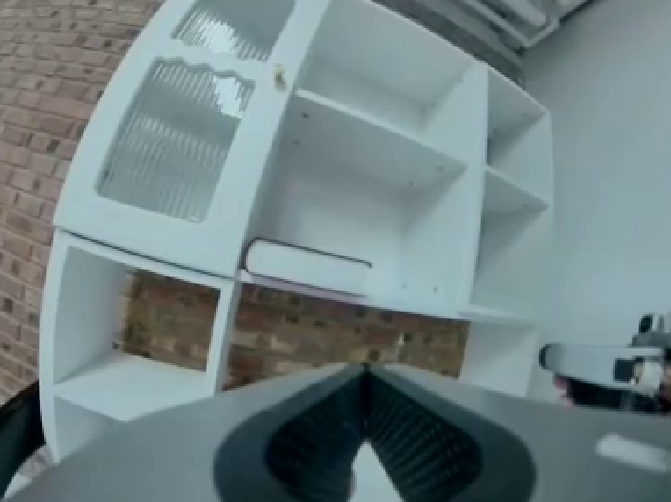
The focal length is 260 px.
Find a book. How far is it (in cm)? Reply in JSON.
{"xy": [306, 269], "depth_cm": 35.5}
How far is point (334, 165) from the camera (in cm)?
68.4
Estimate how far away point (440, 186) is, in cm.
63.0
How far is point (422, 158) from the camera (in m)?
0.557
